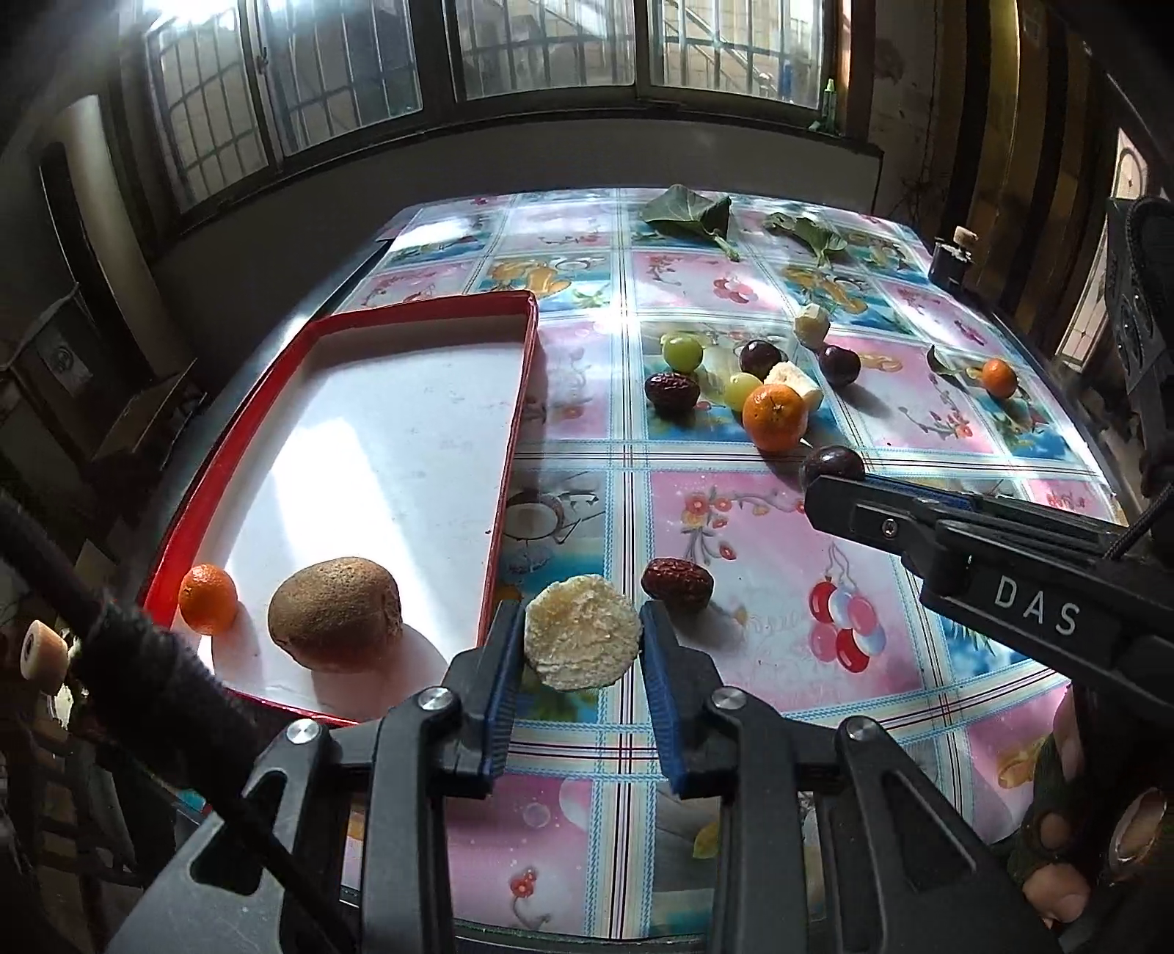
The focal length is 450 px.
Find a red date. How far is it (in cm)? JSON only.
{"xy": [677, 584], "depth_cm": 17.2}
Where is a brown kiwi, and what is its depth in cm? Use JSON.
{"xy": [334, 613], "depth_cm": 14.4}
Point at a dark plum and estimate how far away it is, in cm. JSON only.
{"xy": [830, 467], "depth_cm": 14.2}
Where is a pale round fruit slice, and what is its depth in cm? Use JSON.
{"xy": [580, 632], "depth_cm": 10.7}
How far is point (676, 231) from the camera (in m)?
0.458
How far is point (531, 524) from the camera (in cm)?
21.6
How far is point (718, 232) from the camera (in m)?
0.438
